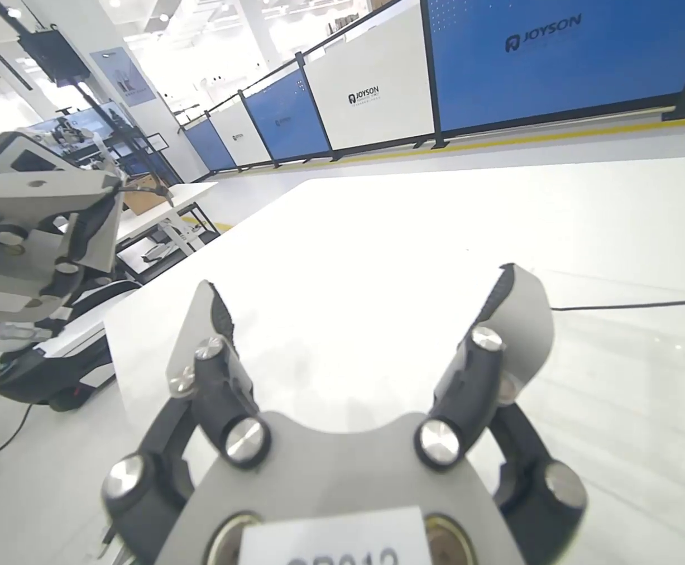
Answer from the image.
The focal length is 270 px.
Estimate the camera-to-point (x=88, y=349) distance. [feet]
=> Approximately 4.2 feet.
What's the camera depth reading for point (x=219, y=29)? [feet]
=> I'd say 14.4 feet.
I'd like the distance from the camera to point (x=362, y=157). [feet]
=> Point (x=362, y=157) sits about 8.6 feet away.
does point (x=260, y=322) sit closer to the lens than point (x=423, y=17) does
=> yep
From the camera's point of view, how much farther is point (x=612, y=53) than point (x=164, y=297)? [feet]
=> Just about 2.5 feet.
